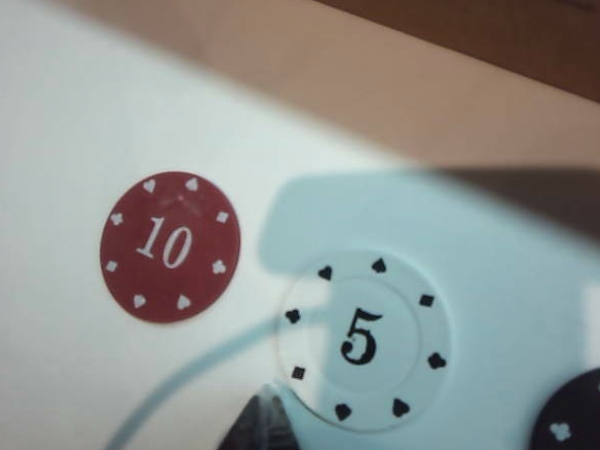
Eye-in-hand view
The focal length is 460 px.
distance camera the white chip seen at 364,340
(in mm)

103 mm or so.

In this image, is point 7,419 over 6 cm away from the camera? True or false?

True

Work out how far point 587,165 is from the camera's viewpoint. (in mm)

That's 96 mm.

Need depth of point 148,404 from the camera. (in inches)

4.6 in.

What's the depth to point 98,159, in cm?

13.0 cm from the camera.

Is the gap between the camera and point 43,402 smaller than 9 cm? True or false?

False

